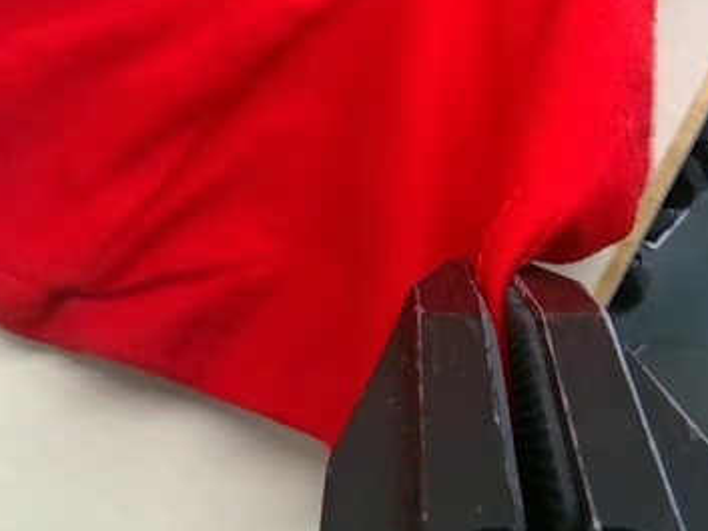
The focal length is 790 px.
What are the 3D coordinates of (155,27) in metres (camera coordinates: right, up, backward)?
(-0.034, 0.041, -0.135)

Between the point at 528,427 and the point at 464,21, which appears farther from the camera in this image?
the point at 464,21

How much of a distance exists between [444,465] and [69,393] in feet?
0.311

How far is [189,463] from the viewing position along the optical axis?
0.139 metres

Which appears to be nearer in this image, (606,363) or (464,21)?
(606,363)

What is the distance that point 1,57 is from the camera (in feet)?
0.433

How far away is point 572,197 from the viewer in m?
0.091

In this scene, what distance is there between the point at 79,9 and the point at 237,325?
0.060 metres

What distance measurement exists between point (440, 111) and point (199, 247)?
45 mm

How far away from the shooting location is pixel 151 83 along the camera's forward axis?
13.3 centimetres

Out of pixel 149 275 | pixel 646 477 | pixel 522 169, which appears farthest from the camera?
pixel 149 275

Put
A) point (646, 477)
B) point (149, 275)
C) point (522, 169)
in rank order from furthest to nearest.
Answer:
point (149, 275), point (522, 169), point (646, 477)

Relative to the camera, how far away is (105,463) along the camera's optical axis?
139 millimetres

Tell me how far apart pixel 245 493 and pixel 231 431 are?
0.036 feet

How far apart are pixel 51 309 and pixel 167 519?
4.1 centimetres

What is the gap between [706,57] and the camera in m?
0.157

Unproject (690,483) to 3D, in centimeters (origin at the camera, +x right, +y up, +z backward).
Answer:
(2.6, -1.7, -6.1)

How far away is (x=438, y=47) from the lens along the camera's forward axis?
0.126 m

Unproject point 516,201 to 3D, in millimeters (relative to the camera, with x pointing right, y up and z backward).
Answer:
(19, 8, -92)

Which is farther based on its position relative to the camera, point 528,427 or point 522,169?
point 522,169

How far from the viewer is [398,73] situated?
12.7cm

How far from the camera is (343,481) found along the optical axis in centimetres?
6.4
